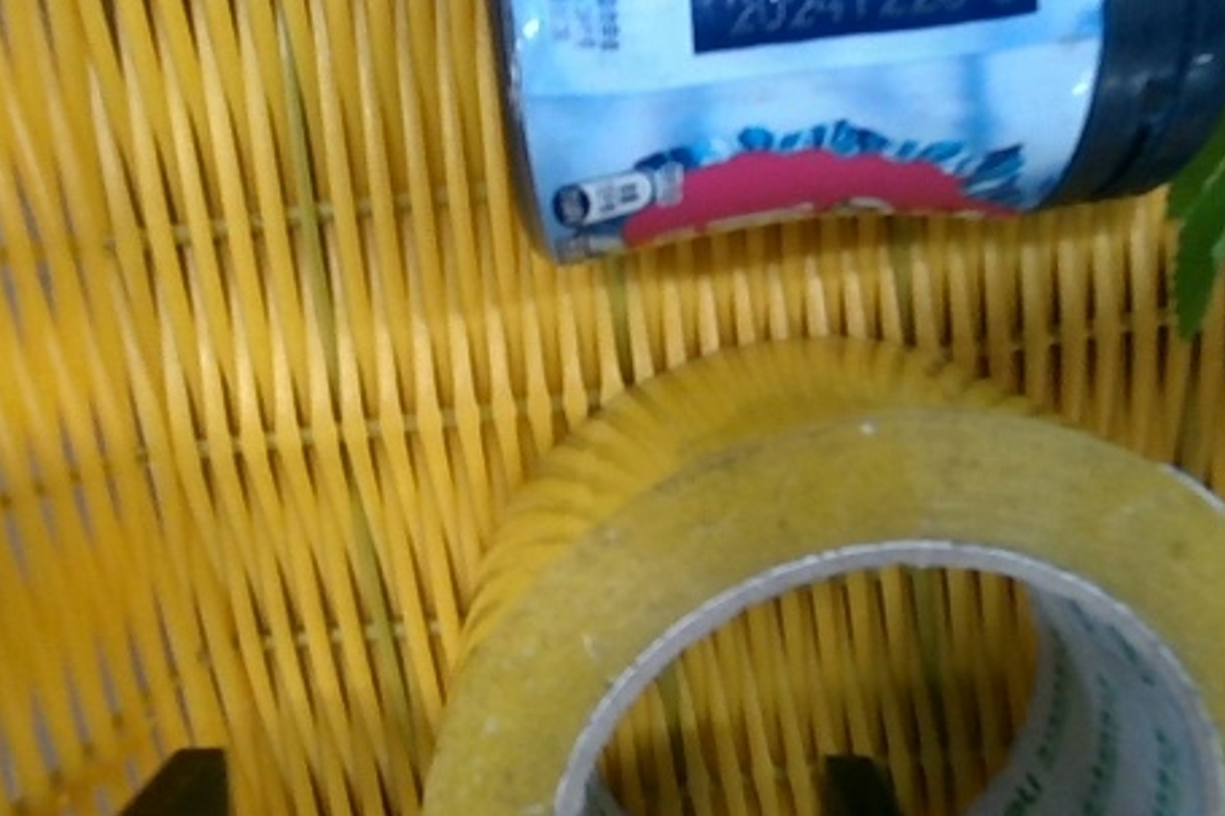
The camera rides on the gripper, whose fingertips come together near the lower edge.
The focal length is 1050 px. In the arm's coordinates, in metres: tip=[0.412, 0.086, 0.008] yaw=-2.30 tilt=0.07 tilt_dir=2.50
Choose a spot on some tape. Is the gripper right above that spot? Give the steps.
Tape: pixel (881, 642)
Where the gripper would land: (535, 782)
Gap right in the image ≈ 0.058 m
Gap up in the image ≈ 0.017 m
Image right, in the arm's axes = (cos(yaw), sin(yaw)) = (cos(-2.30), sin(-2.30)) = (-0.666, -0.746)
Image up, in the arm's axes = (-sin(yaw), cos(yaw)) = (0.746, -0.666)
Move = gap right × image right + gap up × image up = 0.058 × (-0.666, -0.746) + 0.017 × (0.746, -0.666) = (-0.026, -0.055) m
New position = tip + move = (0.412, 0.086) + (-0.026, -0.055) = (0.386, 0.031) m
Length of the move = √((-0.026)² + (-0.055)²) = 0.061 m
Lined up (within 0.02 m)? 0.061 ≥ 0.02, so no
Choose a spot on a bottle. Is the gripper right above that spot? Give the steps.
Bottle: pixel (868, 6)
Where the gripper would land: (535, 782)
Gap right in the image ≈ 0.038 m
Gap up in the image ≈ 0.108 m
Image right, in the arm's axes = (cos(yaw), sin(yaw)) = (cos(-2.30), sin(-2.30)) = (-0.666, -0.746)
Image up, in the arm's axes = (-sin(yaw), cos(yaw)) = (0.746, -0.666)
Move = gap right × image right + gap up × image up = 0.038 × (-0.666, -0.746) + 0.108 × (0.746, -0.666) = (0.055, -0.100) m
New position = tip + move = (0.412, 0.086) + (0.055, -0.100) = (0.467, -0.014) m
Length of the move = √(0.055² + (-0.100)²) = 0.114 m
Lined up (within 0.02 m)? 0.114 ≥ 0.02, so no
